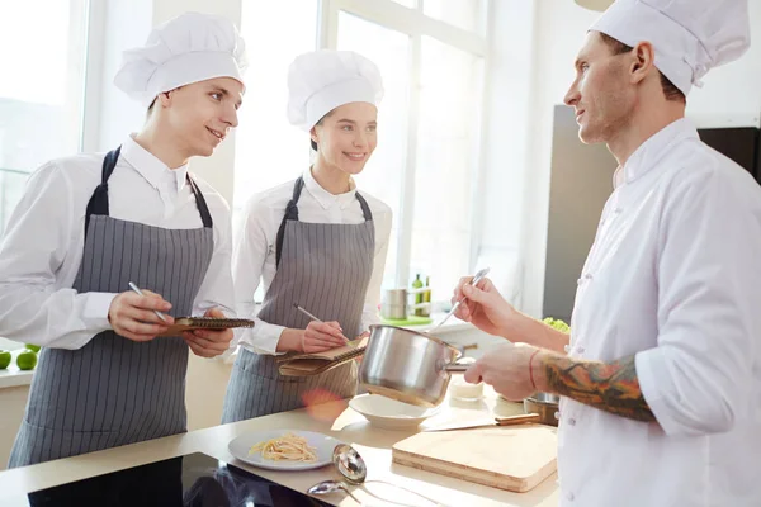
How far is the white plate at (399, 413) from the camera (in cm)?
198.7
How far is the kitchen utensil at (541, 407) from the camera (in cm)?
194.7
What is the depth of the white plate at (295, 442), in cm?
161.6
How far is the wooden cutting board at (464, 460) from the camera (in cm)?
162.0
